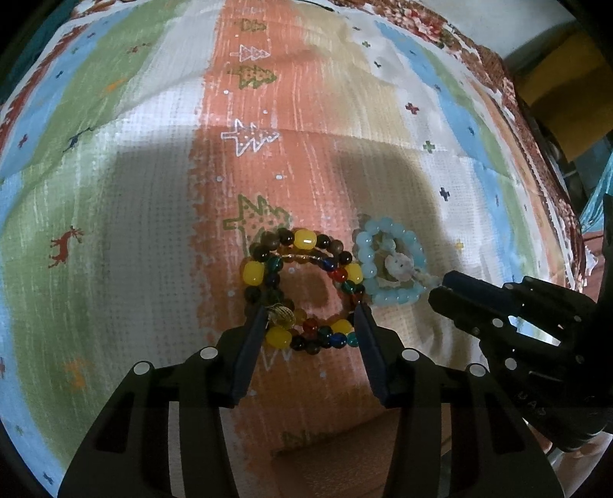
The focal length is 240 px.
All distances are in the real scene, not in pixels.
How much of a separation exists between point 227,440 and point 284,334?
3.07 inches

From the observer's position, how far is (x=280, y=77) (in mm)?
169

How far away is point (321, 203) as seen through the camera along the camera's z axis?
0.524ft

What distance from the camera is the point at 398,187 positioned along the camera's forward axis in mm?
191

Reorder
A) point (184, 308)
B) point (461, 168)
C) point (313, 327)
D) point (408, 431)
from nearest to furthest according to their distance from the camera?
point (408, 431) → point (184, 308) → point (313, 327) → point (461, 168)

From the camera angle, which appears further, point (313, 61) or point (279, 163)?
point (313, 61)

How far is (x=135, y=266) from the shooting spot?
0.11 metres

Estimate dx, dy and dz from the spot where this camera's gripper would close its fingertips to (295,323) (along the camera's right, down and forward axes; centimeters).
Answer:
(-0.9, 0.7, 0.4)

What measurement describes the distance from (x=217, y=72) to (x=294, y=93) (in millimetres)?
73

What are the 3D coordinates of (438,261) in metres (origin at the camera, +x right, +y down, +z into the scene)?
(0.113, 0.007, 0.188)

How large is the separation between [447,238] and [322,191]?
13.3 cm

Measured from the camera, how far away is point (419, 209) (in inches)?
7.65

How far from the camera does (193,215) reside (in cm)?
13.0

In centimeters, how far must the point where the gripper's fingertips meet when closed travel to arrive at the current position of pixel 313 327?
1.2

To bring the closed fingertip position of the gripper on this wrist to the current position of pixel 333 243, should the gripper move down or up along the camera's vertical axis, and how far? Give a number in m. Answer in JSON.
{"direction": "up", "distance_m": 0.041}

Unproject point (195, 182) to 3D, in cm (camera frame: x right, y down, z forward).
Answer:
(-7.4, -4.5, 13.4)

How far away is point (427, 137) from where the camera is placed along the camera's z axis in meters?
0.23

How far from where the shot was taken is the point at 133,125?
0.11 metres

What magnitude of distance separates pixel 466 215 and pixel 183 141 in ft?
0.92

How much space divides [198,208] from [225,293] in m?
0.05

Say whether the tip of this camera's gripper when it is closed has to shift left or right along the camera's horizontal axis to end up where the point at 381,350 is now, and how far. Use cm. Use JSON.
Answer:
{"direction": "right", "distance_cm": 2.6}

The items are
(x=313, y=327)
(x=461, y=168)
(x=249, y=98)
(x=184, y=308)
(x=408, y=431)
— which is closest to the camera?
(x=408, y=431)

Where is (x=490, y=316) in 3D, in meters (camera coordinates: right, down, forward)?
(0.100, 0.035, 0.099)

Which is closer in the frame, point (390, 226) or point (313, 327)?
point (313, 327)

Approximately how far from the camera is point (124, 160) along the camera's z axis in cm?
11.6
